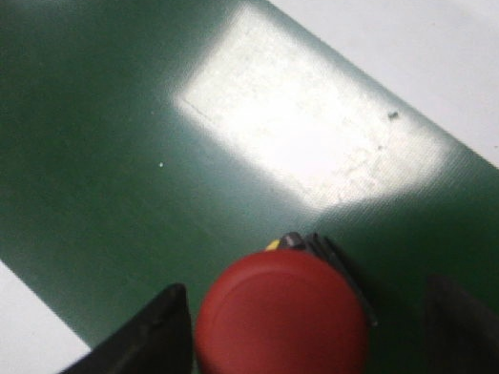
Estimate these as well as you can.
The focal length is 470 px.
Work out how far left or right the red pushbutton seen at (280, 327) is from the claw. Use a full sentence. Answer: Compared with the fingertips, the red pushbutton seen at (280, 327) sits off to the side by 0.7 cm to the left.
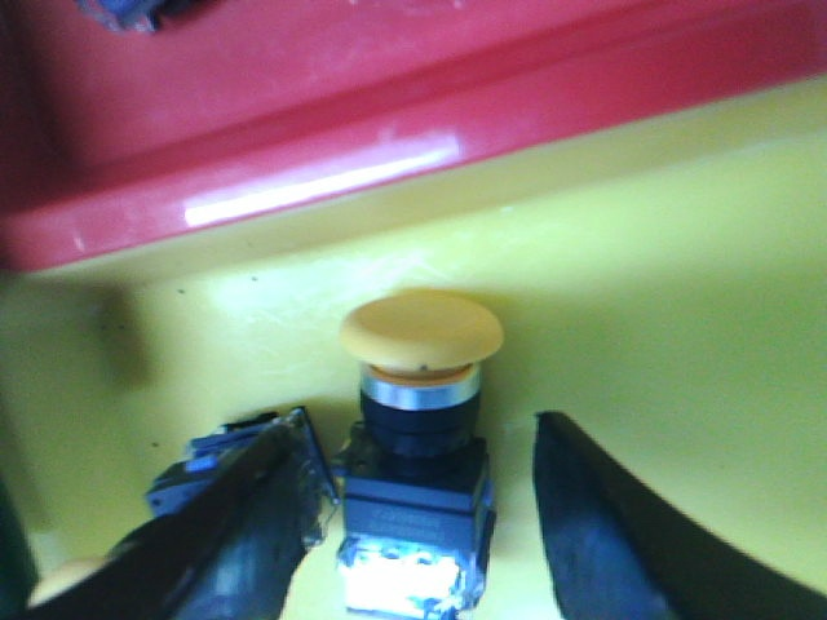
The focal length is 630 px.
Work out how far left or right the red tray seen at (260, 106) is from the claw. Use a full sentence. Answer: Compared with the fingertips, the red tray seen at (260, 106) sits off to the side by 4.1 cm to the left.
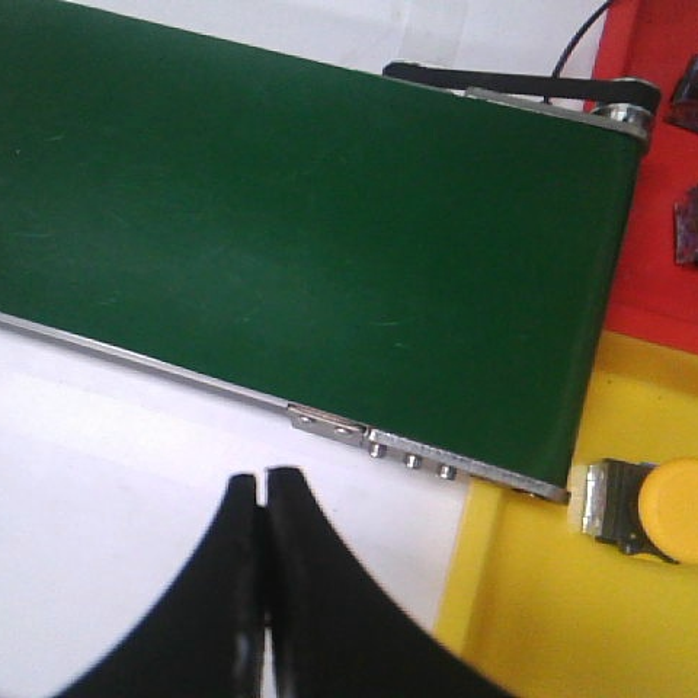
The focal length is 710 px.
Work out how far left or right the yellow tray seen at (560, 617) is from the claw. Use a full sentence. Answer: Compared with the fingertips, the yellow tray seen at (560, 617) sits off to the side by 13.1 cm to the right.
